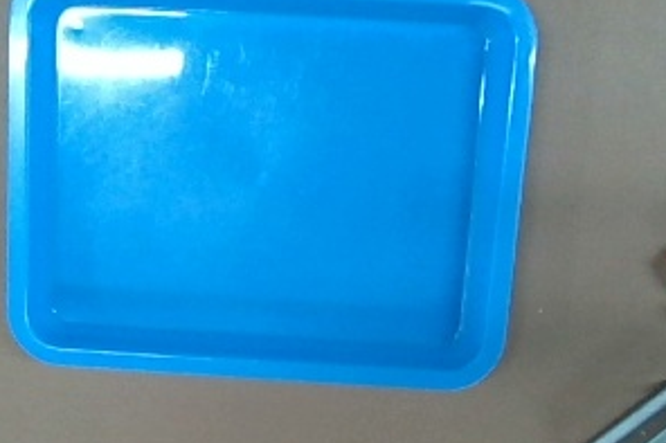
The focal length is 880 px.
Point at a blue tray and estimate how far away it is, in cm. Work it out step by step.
Pixel: (43, 169)
Opposite edges: (10, 158), (520, 190)
Apparent size = √((520 - 10)² + (190 - 158)²) = 511 px
Actual size ≈ 33.0 cm
Depth = focal length × actual size / apparent size = 880 × 33.0 / 511 = 56.8 cm
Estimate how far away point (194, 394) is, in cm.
62.1
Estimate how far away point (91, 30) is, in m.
0.578
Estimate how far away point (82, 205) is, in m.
0.599
